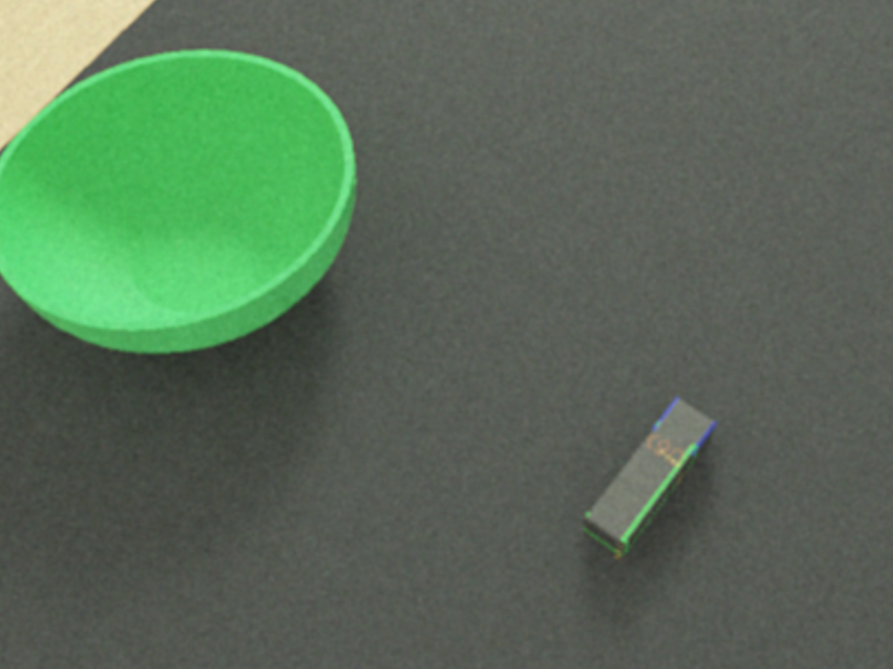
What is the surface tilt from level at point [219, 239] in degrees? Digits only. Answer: 0
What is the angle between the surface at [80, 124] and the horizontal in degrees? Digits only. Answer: 76
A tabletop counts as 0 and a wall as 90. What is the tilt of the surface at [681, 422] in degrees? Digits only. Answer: 0
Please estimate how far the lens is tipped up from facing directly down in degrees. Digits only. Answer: 33
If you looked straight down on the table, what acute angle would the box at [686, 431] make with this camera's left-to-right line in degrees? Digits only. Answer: 50
